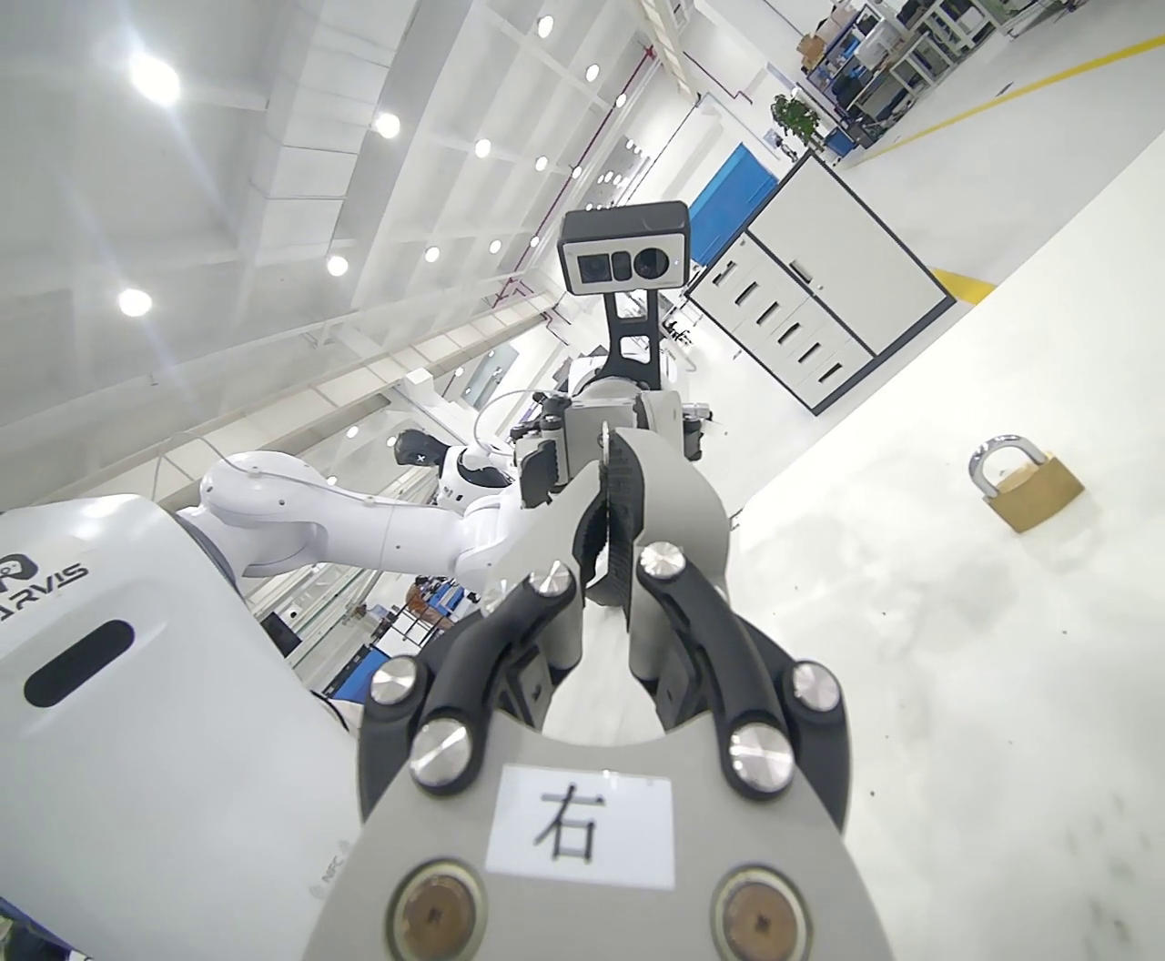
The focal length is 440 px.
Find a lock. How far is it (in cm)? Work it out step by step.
Location: (1024, 487)
Edge pixels: (991, 508), (1046, 453)
Size in pixels = sqrt((1046 - 991)^2 + (508 - 453)^2) = 78 px
True size ≈ 4.2 cm
Distance = focal length * true size / size in pixels = 440 * 4.2 / 78 = 23.7 cm
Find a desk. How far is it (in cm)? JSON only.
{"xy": [911, 637], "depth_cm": 28.0}
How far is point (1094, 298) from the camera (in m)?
0.322
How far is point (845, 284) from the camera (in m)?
1.825
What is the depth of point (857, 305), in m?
1.850
